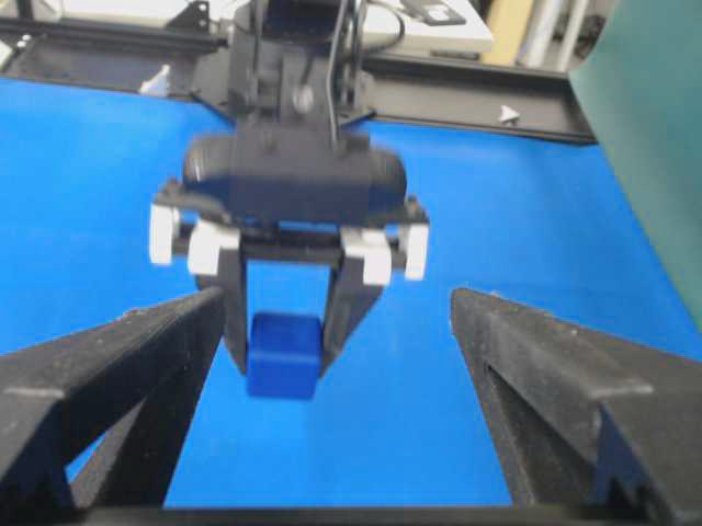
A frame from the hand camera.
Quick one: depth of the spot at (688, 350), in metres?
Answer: 0.581 metres
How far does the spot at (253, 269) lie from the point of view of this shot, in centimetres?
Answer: 57.9 centimetres
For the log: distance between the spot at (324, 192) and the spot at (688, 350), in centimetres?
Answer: 44.1 centimetres
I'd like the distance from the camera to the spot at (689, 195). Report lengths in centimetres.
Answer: 62.7 centimetres
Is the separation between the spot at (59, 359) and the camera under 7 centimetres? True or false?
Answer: false
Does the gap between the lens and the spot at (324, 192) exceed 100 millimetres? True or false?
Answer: true
